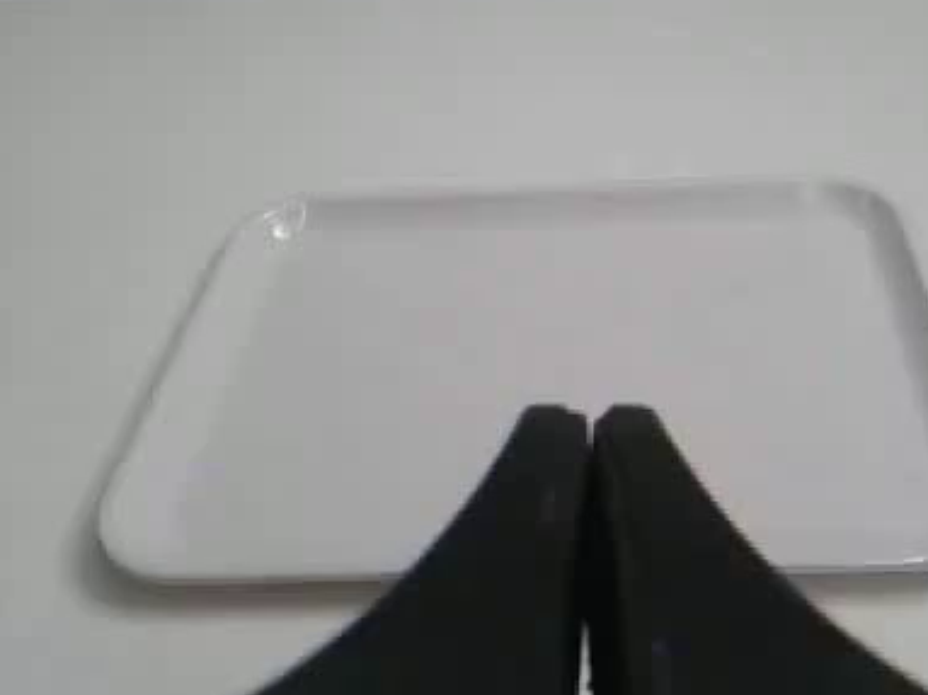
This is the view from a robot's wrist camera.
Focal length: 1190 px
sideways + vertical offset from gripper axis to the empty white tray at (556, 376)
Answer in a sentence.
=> It's 4 millimeters left and 116 millimeters down in the gripper's frame.
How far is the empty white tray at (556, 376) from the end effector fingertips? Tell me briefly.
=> Around 284 millimeters, I'd say.
